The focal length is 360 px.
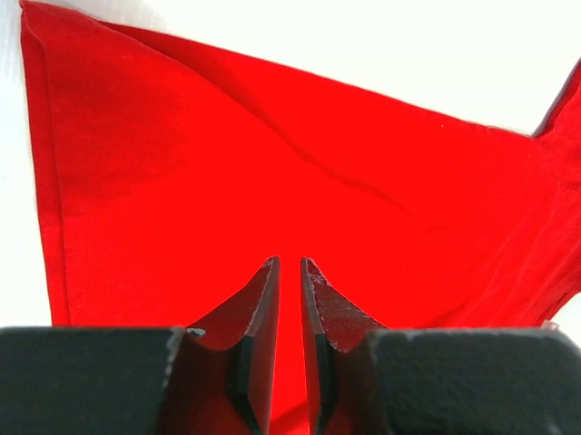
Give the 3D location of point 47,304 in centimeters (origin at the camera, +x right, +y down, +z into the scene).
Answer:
(-15.0, 5.0, 21.6)

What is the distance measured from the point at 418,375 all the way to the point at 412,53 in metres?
0.251

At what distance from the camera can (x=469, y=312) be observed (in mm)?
393

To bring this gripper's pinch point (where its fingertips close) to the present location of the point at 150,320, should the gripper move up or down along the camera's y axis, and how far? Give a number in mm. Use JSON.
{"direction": "down", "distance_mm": 51}

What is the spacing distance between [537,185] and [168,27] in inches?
13.70

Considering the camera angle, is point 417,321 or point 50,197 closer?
point 50,197

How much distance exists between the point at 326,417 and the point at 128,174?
0.177 metres

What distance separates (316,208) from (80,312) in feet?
0.558

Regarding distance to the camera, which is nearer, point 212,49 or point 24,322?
point 212,49

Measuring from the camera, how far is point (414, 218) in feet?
0.984

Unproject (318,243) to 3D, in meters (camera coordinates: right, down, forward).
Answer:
(0.019, 0.015, 0.273)

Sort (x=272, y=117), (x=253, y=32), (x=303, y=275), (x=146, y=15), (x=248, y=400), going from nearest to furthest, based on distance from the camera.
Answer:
(x=248, y=400)
(x=303, y=275)
(x=146, y=15)
(x=253, y=32)
(x=272, y=117)

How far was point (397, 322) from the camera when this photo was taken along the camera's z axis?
0.354 m

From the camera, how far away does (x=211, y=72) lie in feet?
0.635

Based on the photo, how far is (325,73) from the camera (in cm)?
22.0

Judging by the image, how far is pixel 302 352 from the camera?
32.1 centimetres

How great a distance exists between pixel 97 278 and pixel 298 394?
222 mm

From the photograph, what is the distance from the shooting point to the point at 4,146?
6.81 inches

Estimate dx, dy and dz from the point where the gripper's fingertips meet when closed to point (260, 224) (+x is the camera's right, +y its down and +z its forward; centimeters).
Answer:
(-2.0, -1.6, 9.8)

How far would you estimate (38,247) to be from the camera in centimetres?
19.9

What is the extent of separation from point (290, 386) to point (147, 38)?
302 millimetres

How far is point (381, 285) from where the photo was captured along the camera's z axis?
32.1 cm

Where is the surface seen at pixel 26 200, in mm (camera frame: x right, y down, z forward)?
(-141, -12, 187)

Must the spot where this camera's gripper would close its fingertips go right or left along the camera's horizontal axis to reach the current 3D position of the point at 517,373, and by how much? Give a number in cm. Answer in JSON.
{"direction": "right", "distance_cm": 2.1}

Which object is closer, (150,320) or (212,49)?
(212,49)

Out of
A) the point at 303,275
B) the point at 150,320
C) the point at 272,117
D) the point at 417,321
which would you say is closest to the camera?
the point at 303,275

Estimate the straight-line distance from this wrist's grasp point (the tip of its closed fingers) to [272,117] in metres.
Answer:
0.107
